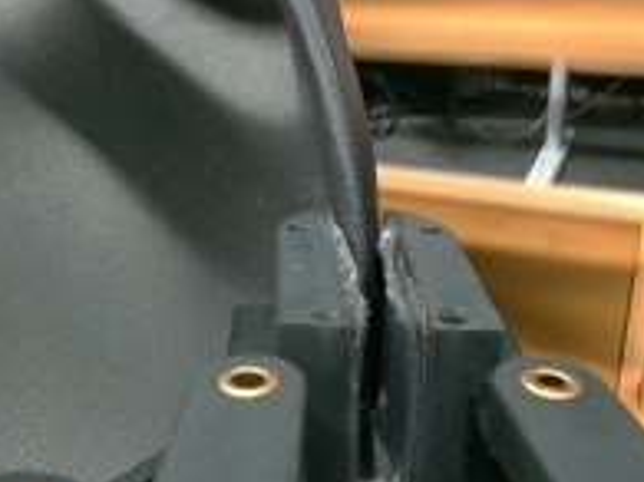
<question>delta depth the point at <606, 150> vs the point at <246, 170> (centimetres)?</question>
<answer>About 182.3 cm</answer>
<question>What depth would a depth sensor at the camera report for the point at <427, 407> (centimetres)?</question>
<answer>About 7.9 cm</answer>
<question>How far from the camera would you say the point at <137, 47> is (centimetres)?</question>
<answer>About 17.4 cm</answer>
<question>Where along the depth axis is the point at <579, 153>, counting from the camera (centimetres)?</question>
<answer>About 198.2 cm</answer>
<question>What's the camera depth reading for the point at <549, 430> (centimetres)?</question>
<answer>About 6.5 cm</answer>
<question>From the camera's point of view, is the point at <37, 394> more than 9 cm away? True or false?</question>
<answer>True</answer>
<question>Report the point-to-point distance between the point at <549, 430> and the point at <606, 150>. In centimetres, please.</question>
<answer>About 207.8 cm</answer>
